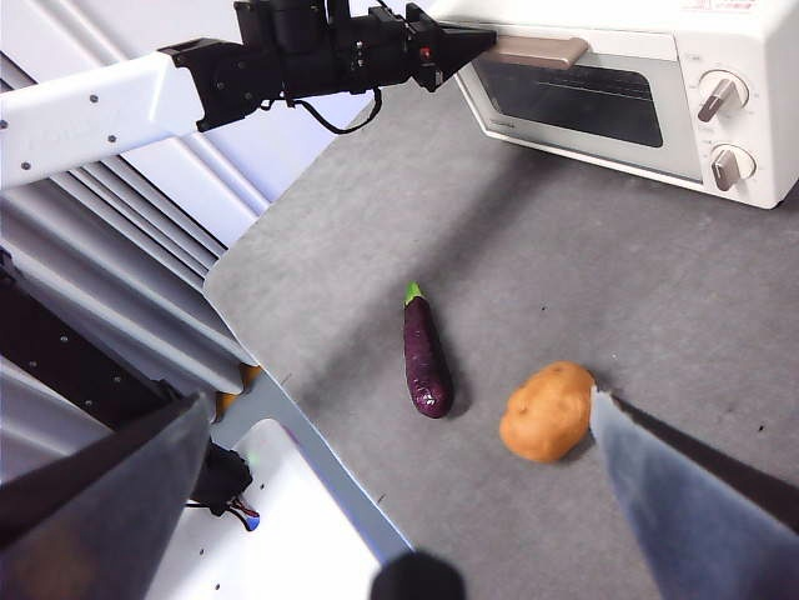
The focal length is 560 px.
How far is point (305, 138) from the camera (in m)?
1.607
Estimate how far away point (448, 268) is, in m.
0.667
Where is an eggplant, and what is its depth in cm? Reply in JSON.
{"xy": [425, 354], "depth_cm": 57.3}
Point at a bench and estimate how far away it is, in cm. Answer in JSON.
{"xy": [624, 288], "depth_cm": 53.8}
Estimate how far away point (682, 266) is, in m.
0.521
